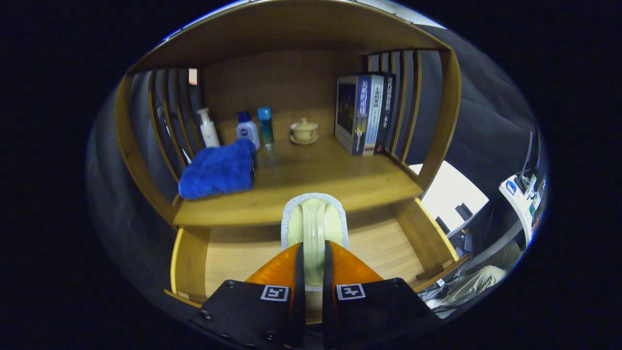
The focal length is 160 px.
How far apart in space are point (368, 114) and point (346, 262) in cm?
35.7

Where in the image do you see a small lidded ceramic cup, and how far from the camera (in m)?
(304, 130), 0.424 m

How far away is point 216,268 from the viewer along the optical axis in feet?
0.766

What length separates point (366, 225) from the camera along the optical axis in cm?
34.5

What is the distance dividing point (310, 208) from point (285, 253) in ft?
0.187

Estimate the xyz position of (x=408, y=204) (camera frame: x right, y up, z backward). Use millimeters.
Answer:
(213, -73, -308)

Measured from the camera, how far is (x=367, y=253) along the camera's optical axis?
0.915 ft

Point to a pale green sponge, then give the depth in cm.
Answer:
[315,226], 13.8 cm

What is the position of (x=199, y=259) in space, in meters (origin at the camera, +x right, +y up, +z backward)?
(-0.257, -0.210, -0.223)

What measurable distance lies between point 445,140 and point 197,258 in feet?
1.868

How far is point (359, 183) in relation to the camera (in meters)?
0.316

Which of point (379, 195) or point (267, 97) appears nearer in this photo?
point (379, 195)

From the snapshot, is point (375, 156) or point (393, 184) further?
point (375, 156)

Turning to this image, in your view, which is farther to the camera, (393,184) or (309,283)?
(393,184)

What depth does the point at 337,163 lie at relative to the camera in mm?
386

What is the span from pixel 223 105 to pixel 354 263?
0.553 meters

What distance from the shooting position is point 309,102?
448 millimetres

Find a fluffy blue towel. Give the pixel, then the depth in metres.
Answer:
(218, 169), 0.267 metres

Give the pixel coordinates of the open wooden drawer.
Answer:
[233,257]

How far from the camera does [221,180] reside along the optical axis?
25.8 cm

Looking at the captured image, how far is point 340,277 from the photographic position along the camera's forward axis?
0.077 metres
